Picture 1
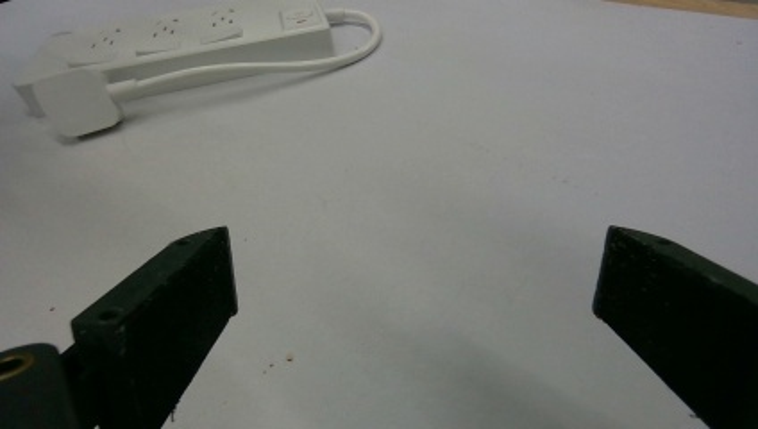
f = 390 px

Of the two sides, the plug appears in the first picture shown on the left.
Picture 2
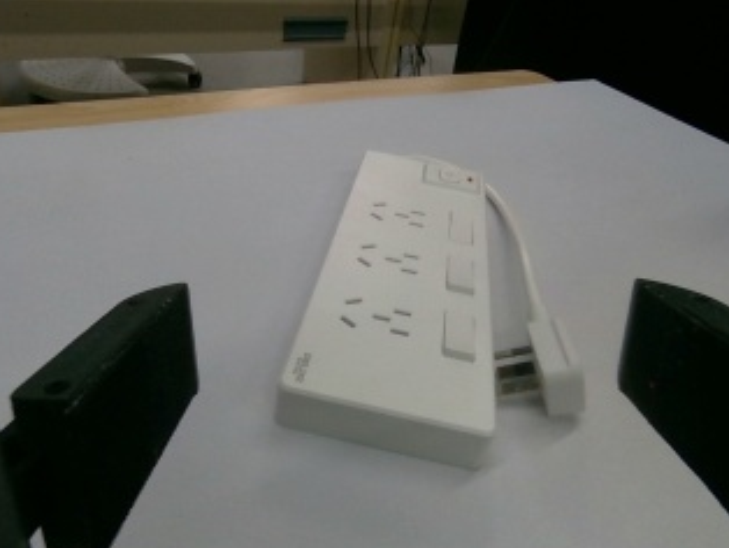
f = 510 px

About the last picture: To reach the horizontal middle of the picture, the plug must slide left.
